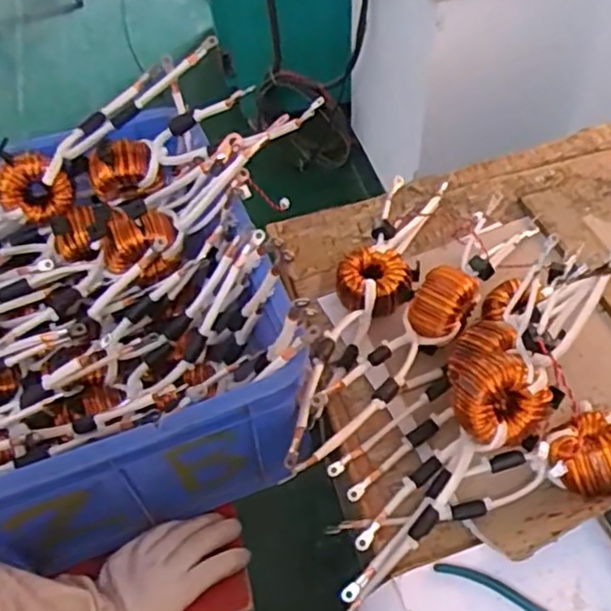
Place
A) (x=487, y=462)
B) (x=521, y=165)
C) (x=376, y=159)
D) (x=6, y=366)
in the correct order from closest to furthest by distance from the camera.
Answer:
(x=487, y=462), (x=6, y=366), (x=521, y=165), (x=376, y=159)

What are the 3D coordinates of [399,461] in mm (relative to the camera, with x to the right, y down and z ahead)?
(93, 153, 622)

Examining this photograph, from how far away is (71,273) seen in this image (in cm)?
70.4

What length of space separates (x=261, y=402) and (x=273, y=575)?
87.3cm

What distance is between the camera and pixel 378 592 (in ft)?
1.769

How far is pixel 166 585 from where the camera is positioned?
593mm

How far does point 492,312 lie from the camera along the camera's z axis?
66.9cm

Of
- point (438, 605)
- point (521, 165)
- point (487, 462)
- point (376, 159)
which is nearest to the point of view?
point (438, 605)

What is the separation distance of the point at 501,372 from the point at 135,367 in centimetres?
36.8

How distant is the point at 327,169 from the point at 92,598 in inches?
63.72

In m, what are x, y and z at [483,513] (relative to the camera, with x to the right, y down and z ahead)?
(0.162, 0.190, 0.575)

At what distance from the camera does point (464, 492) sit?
0.598 m

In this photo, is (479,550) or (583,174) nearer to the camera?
(479,550)

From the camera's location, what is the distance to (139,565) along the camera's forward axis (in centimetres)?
60.0

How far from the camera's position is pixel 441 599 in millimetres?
521

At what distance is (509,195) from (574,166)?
104mm

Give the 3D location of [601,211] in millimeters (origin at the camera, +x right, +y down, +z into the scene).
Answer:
(383, -122, 820)

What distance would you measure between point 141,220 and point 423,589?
44.1 cm

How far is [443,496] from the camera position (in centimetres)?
55.7

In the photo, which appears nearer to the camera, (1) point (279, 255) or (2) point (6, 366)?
(1) point (279, 255)

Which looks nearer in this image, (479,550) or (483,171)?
(479,550)

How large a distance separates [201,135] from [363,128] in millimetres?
1171

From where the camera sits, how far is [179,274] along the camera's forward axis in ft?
2.211
